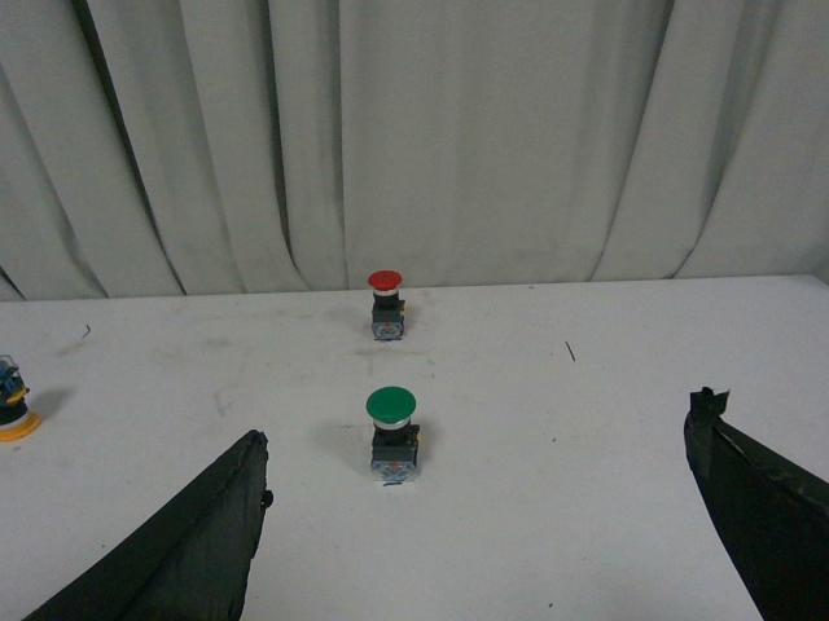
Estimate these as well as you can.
### does the green-capped button fall within 30 inches of gripper tips
Yes.

